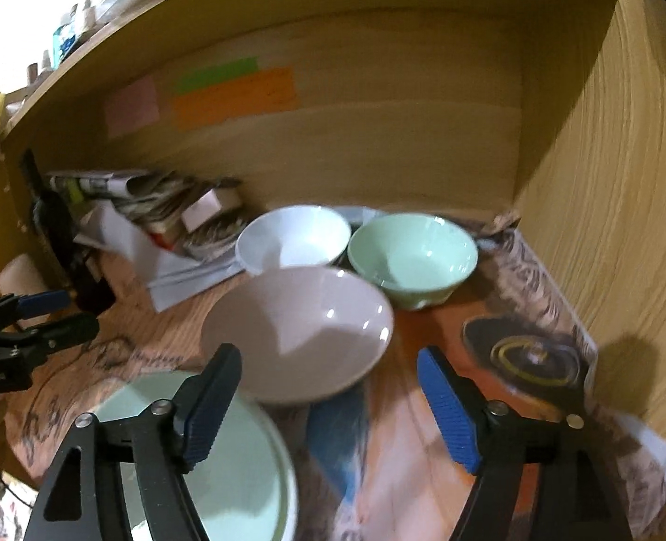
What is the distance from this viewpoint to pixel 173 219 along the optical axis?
38.7 cm

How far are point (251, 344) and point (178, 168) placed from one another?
353 millimetres

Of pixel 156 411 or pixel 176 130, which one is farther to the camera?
pixel 176 130

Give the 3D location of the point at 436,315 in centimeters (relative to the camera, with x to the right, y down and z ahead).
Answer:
(10.9, 4.7, 28.9)

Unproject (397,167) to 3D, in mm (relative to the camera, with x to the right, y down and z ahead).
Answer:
(91, -146, 385)

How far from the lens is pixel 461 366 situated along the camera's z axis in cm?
22.9

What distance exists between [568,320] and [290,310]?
0.293 metres

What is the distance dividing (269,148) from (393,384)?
0.355m

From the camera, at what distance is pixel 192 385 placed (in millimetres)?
79

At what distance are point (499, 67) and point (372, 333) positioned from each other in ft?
1.224

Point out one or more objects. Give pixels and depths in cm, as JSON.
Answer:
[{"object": "green plate", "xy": [227, 472], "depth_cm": 15.5}, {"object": "worktop", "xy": [411, 435], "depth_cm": 18.1}, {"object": "white bowl", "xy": [293, 237], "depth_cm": 41.0}]

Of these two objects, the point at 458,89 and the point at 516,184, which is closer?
the point at 458,89

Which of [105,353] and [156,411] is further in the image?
[105,353]

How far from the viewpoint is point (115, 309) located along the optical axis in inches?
13.35

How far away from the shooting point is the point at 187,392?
2.96 inches

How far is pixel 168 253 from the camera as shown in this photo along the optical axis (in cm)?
39.4

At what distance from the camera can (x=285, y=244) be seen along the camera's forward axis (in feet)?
1.355
